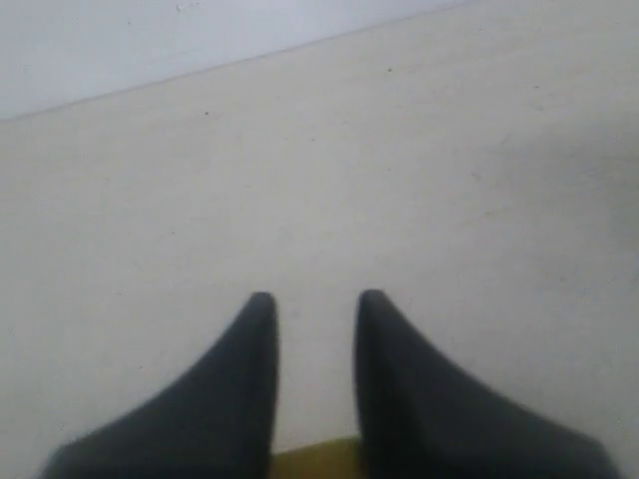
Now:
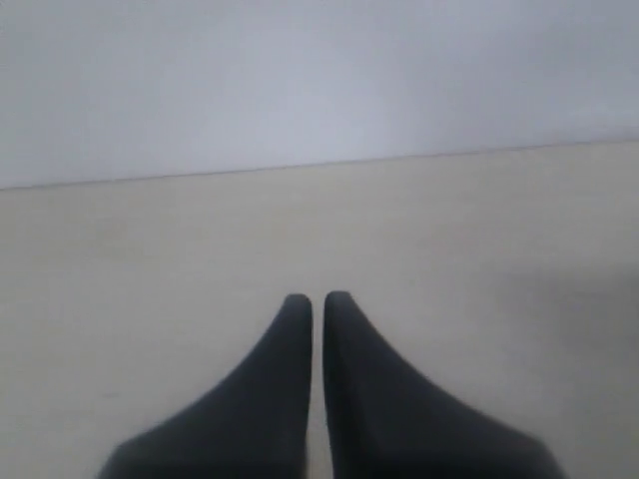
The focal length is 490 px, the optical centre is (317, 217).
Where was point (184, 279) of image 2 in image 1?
[41, 194]
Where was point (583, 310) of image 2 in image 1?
[617, 151]
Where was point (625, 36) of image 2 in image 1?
out of view
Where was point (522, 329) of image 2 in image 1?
[515, 192]
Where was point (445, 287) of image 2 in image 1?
[395, 152]
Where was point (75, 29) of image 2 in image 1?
out of view
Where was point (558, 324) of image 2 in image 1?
[575, 177]
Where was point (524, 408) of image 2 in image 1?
[519, 310]
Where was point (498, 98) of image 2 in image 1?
out of view
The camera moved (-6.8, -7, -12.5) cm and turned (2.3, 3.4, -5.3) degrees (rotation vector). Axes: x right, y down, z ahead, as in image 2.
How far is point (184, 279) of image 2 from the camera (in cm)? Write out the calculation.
Same point in image 1: (41, 194)
Lens distortion: small
With the camera's turn undone = (41, 194) rotated by (-2.3, -3.4, 5.3) degrees = (5, 186)
Disparity in x = 5 - 184 = -179 px
Pixels from centre = 5 - 317 = -312 px
Depth = (focal length * move right - pixels from centre * move ahead) / disparity = (490 * (-6.8) - (-312) * (-12.5)) / (-179) = (-3332 - 3900) / (-179) = -7232 / (-179) = 40.4 cm
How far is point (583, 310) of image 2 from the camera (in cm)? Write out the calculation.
Same point in image 1: (617, 151)
Lens distortion: small
With the camera's turn undone = (617, 151) rotated by (-2.3, -3.4, 5.3) degrees = (581, 198)
Disparity in y = 198 - 310 = -112 px
Pixels from centre = 198 - 217 = -19 px
Depth = (focal length * move down - pixels from centre * move ahead) / disparity = (490 * (-7) - (-19) * (-12.5)) / (-112) = (-3430 - 237.5) / (-112) = -3667.5 / (-112) = 32.7 cm
